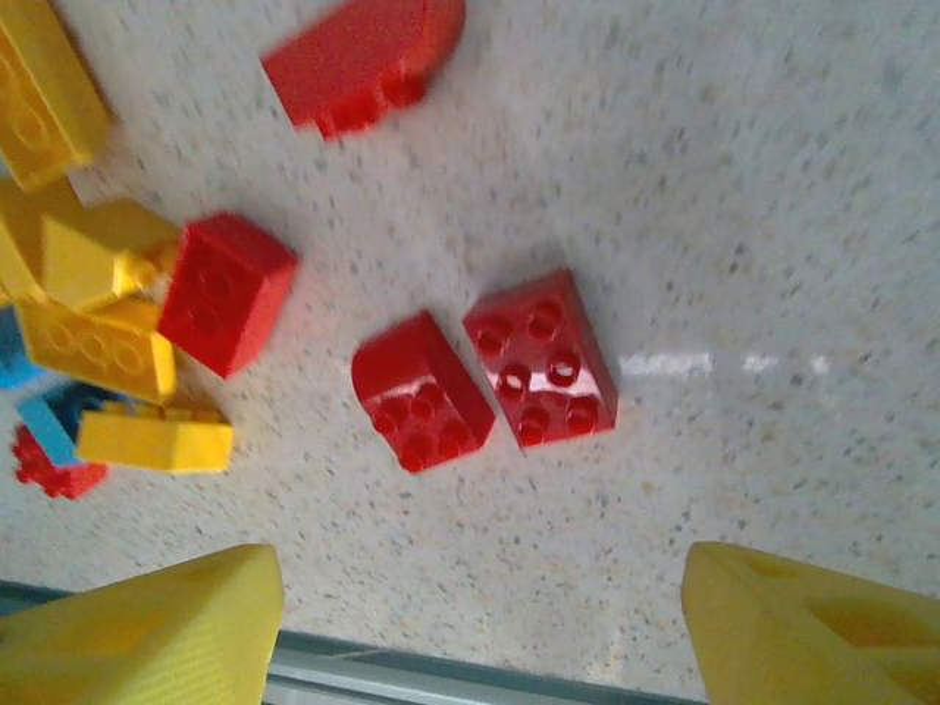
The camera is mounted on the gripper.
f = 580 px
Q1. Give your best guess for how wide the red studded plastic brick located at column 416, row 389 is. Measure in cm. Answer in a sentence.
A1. Edge to edge, the red studded plastic brick located at column 416, row 389 spans 3.5 cm.

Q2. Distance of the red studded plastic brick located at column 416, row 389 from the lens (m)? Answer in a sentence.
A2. The estimated depth of the red studded plastic brick located at column 416, row 389 from the camera is 0.185 m.

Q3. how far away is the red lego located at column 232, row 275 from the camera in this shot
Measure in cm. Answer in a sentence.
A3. The camera is separated from the red lego located at column 232, row 275 by 18.3 cm.

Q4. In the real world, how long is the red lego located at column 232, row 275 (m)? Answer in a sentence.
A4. Based on the photo, the length of the red lego located at column 232, row 275 is estimated at 0.052 m.

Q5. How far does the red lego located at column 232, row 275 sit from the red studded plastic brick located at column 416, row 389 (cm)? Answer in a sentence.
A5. The distance from the red studded plastic brick located at column 416, row 389 to the red lego located at column 232, row 275 is 6.9 cm.

